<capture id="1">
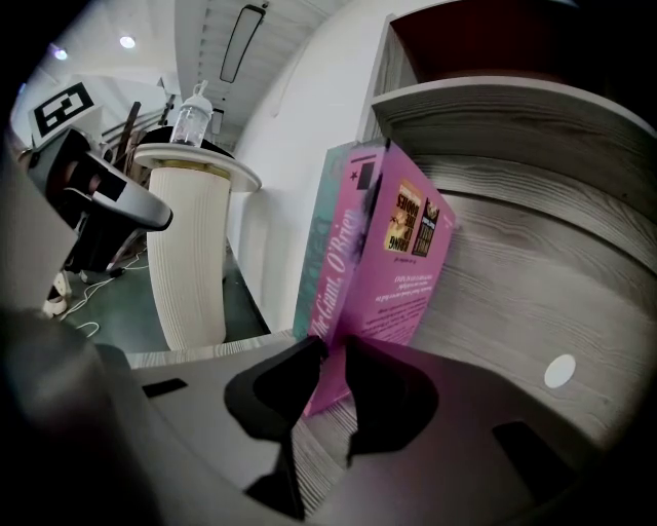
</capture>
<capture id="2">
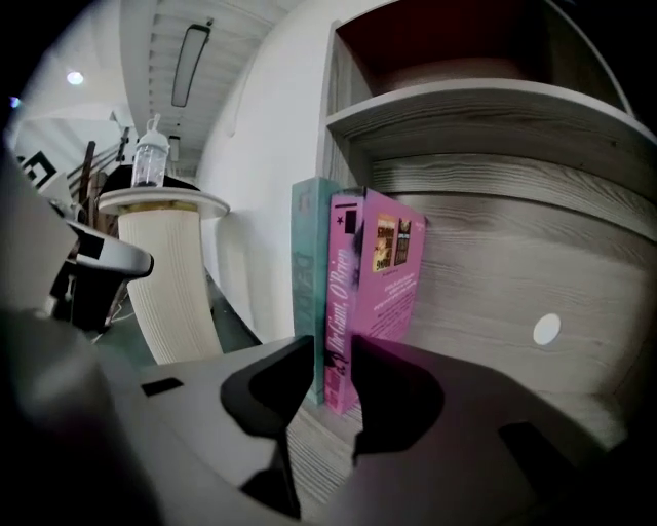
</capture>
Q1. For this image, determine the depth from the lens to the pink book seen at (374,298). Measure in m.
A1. 0.129 m.

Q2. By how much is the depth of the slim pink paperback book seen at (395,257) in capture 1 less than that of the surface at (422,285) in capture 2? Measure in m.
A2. 0.100 m.

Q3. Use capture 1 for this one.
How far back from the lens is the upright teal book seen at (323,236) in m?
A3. 0.114 m.

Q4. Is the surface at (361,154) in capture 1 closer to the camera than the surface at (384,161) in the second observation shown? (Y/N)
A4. Y.

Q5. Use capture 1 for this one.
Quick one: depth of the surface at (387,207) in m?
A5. 0.089 m.

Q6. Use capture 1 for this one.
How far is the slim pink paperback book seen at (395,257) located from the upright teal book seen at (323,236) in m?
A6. 0.053 m.

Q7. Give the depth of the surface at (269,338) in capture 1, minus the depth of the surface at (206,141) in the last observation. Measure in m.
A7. -1.373 m.

